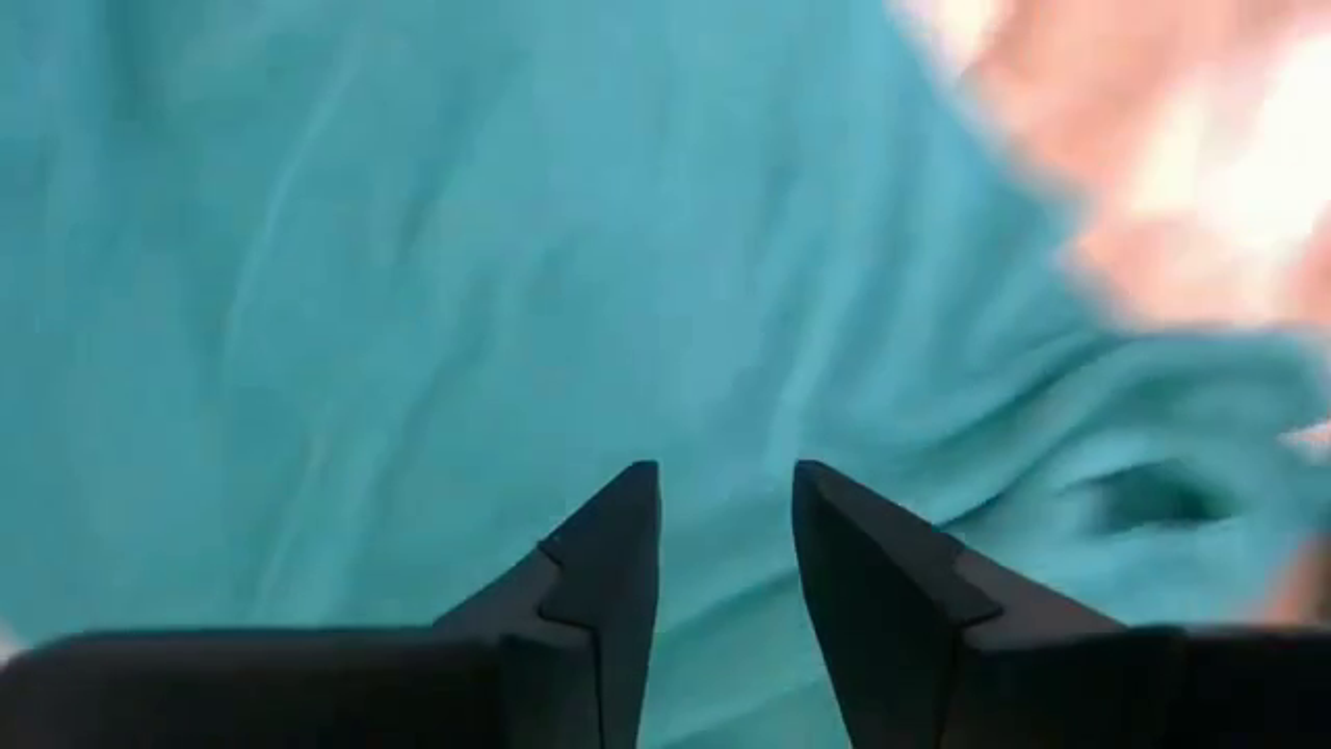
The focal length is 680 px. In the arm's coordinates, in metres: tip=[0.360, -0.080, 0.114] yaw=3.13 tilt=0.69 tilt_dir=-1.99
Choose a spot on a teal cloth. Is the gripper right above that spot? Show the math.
Teal cloth: pixel (446, 252)
Going straight down, the gripper lands at: (592, 532)
Offset right in the image ≈ -0.052 m
Offset up in the image ≈ 0.089 m
Image right, in the arm's axes = (cos(yaw), sin(yaw)) = (cos(3.13), sin(3.13)) = (-1.000, 0.012)
Image up, in the arm's axes = (-sin(yaw), cos(yaw)) = (-0.012, -1.000)
Move = offset right * image right + offset up * image up = -0.052 * (-1.000, 0.012) + 0.089 * (-0.012, -1.000) = (0.051, -0.090) m
Goal = tip + move = (0.360, -0.080) + (0.051, -0.090) = (0.411, -0.170) m
Length of the move = sqrt(0.051^2 + (-0.090)^2) = 0.103 m
Lined up (within 0.02 m)? 0.103 >= 0.02, so no
